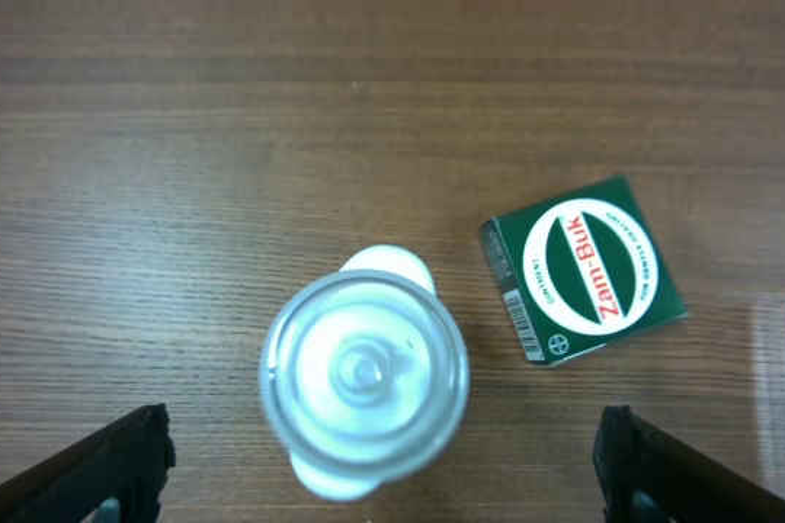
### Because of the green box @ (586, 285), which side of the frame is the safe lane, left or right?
Left

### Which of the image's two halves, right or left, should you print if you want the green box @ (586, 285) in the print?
Right

